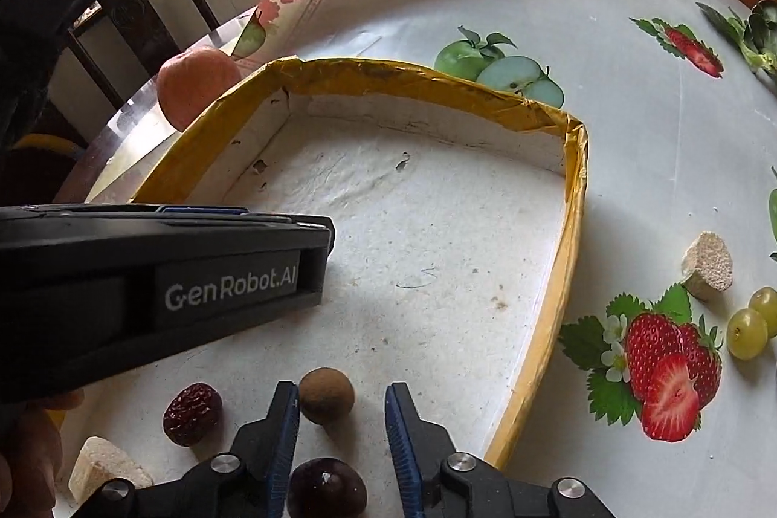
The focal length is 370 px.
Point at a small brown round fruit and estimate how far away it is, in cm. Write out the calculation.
Position in the image: (325, 395)
Endpoints: (317, 368), (334, 422)
Size in the image = √((334 - 317)² + (422 - 368)²) = 57 px
Physical size ≈ 2.1 cm
Distance from the camera = focal length · physical size / size in the image = 370 · 2.1 / 57 = 13.6 cm
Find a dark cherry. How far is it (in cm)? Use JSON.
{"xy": [325, 494], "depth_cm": 10.9}
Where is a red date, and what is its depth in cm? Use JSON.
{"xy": [191, 413], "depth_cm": 14.0}
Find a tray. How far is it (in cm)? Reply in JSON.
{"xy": [574, 219], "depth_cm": 10.8}
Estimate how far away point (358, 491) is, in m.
0.112
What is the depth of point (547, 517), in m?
0.057
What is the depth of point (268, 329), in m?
0.166
